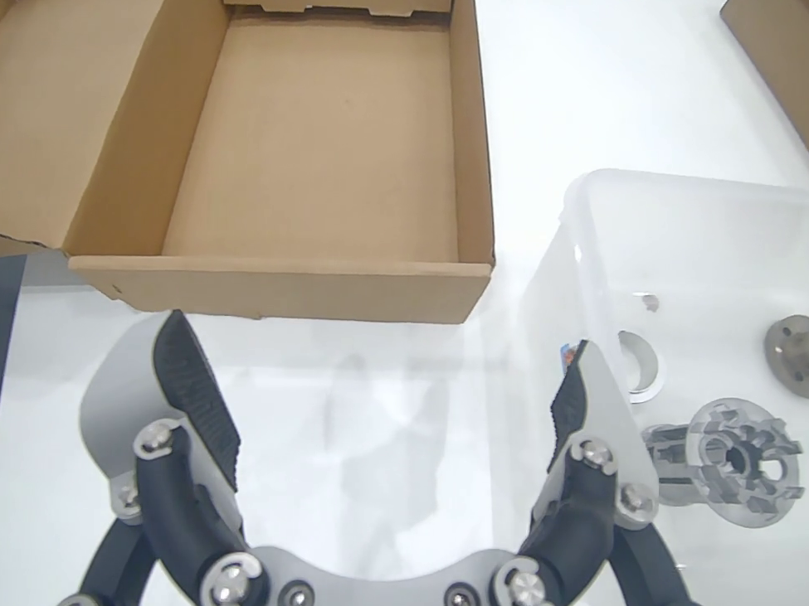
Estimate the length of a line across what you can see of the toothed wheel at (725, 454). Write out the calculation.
Actual size ≈ 5.7 cm
Edge pixels: (709, 403), (748, 527)
Apparent size = √((748 - 709)² + (527 - 403)²) = 130 px
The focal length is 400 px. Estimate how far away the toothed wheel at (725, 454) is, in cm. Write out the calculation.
Distance = focal length · actual size / apparent size = 400 · 5.7 / 130 = 17.5 cm
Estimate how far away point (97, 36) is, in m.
0.27
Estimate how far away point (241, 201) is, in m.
0.29
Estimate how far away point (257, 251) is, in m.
0.27
